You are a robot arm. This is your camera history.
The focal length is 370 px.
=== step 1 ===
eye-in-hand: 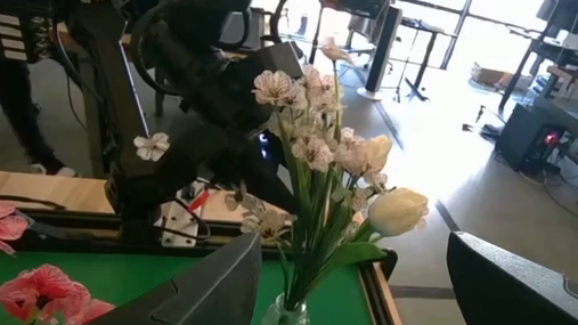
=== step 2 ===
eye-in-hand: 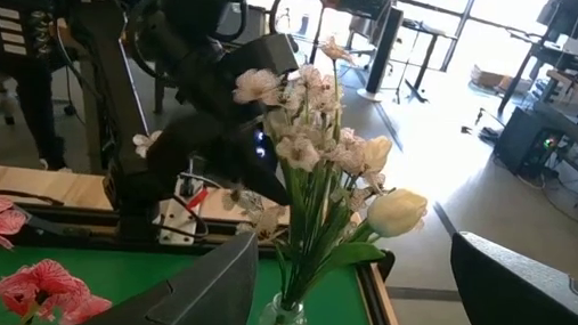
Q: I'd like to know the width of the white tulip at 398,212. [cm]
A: 3.1cm
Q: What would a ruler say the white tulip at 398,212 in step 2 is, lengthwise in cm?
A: 4.7cm
